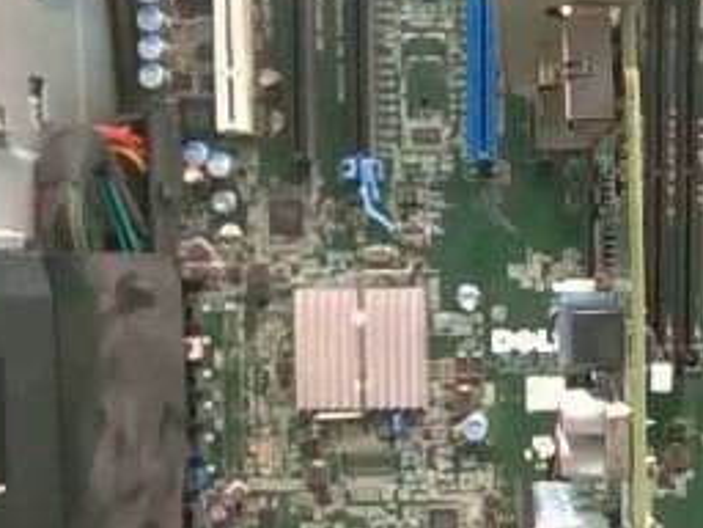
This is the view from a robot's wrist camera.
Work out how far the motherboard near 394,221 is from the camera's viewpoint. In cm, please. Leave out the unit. 37.3
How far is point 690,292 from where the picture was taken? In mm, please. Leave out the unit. 356
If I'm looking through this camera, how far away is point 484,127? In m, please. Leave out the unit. 0.359
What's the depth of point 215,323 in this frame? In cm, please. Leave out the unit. 38.2
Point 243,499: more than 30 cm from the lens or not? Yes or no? yes
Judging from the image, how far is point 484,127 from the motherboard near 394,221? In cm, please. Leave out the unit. 4.4
